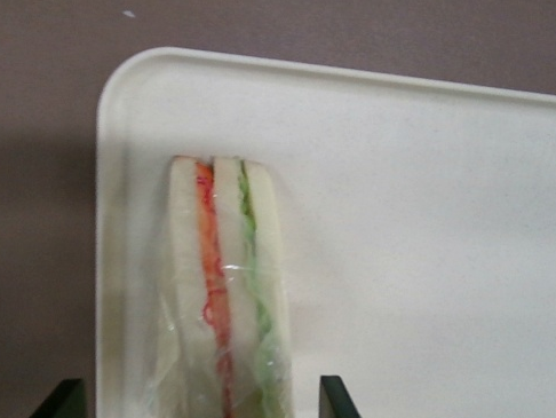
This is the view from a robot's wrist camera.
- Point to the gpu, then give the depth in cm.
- I don't see the gpu anywhere in the frame.
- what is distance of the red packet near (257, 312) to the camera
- I don't see the red packet anywhere in the frame.
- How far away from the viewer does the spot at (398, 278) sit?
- Looks like 25.0 cm.
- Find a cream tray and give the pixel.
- (444, 245)
